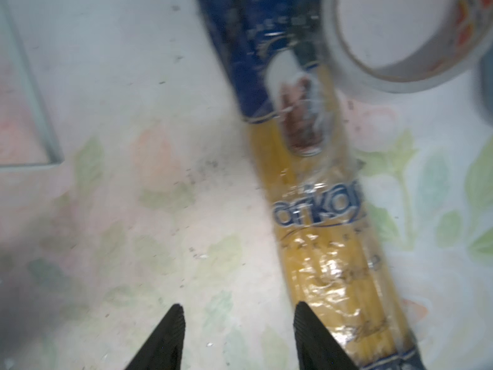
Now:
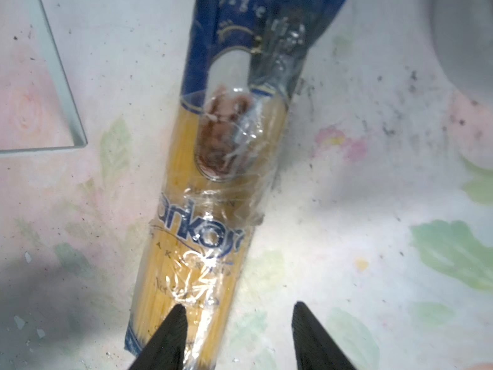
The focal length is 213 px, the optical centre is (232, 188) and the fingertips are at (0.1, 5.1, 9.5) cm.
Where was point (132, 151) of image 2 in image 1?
[104, 164]
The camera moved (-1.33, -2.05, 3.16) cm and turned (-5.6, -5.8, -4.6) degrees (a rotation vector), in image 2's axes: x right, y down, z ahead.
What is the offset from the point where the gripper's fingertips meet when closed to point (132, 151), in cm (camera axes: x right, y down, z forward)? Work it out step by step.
In image 1: (104, 164)
Lens distortion: small
Without the rotation = (104, 164) rotated by (5.6, 5.8, 4.6) degrees = (133, 135)
Disparity in y = 135 − 151 = -16 px
Pixels from centre = 135 − 188 = -53 px
Depth = (focal length × move down − pixels from centre × move ahead) ÷ disparity = (213 × (-2.05) − (-53) × 3.16) ÷ (-16) = (-436.65 − (-167.48)) ÷ (-16) = -269.17 ÷ (-16) = 16.8 cm
Right of the camera ≈ -8.0 cm
Down from the camera ≈ -2.7 cm
Offset = (right, down, depth) − fingertips = (-8.0, -2.7, 16.8) − (0.1, 5.1, 9.5) = (-8.1, -7.8, 7.3) cm
Is that point where the fingertips would close? no
